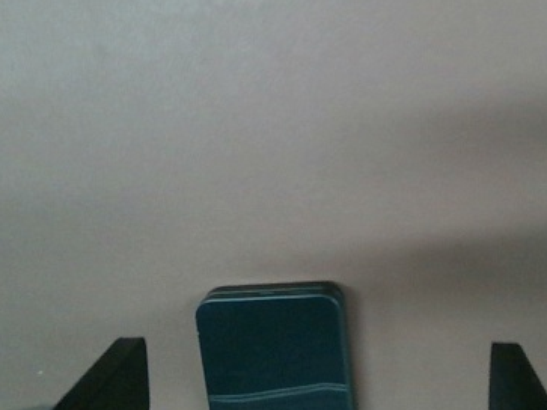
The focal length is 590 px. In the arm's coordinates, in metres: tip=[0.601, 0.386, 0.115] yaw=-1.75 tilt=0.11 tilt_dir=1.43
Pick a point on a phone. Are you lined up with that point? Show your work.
Phone: at (279, 370)
Where the gripper would land: (364, 237)
Error right in the image ~ -0.040 m
Error up in the image ~ -0.063 m
Image right, in the arm's axes = (cos(yaw), sin(yaw)) = (cos(-1.75), sin(-1.75)) = (-0.178, -0.984)
Image up, in the arm's axes = (-sin(yaw), cos(yaw)) = (0.984, -0.178)
Move = error right * image right + error up * image up = -0.040 * (-0.178, -0.984) + (-0.063) * (0.984, -0.178) = (-0.055, 0.051) m
Goal = tip + move = (0.601, 0.386) + (-0.055, 0.051) = (0.546, 0.437) m
Length of the move = sqrt((-0.055)**2 + 0.051**2) = 0.075 m
Lined up (within 0.02 m)? 0.075 >= 0.02, so no
